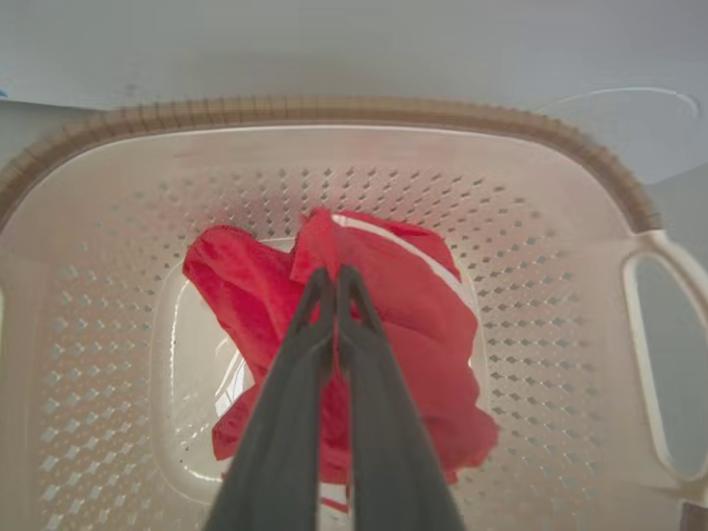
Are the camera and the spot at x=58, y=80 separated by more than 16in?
No.
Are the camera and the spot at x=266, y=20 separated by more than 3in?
Yes.
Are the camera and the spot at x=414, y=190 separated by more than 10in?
No.
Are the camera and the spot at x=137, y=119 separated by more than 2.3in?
Yes.
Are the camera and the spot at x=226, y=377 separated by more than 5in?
Yes.
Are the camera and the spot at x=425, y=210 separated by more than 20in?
No.
